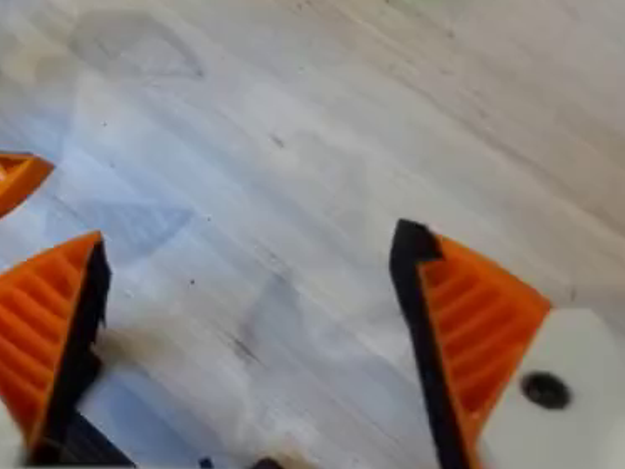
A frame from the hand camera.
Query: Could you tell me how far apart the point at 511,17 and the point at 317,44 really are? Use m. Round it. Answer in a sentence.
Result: Between the point at 511,17 and the point at 317,44, the distance is 0.12 metres.
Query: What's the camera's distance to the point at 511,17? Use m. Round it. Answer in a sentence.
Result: The point at 511,17 lies at roughly 0.40 metres from the camera.
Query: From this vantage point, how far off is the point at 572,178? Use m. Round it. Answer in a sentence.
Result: From the look of it, the point at 572,178 is 0.39 metres from the camera.
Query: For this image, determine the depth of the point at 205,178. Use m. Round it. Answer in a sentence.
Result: The distance between the lens and the point at 205,178 is 0.42 metres.
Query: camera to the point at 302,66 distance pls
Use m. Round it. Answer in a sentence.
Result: Measured from the camera, the point at 302,66 is 0.42 metres away.
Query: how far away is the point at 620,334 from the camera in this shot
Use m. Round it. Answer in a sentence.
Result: Looking through the camera, the point at 620,334 is about 0.38 metres away.
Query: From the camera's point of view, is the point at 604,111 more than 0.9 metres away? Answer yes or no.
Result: no
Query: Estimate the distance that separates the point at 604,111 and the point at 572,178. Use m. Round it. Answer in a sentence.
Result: Between the point at 604,111 and the point at 572,178, the distance is 0.04 metres.
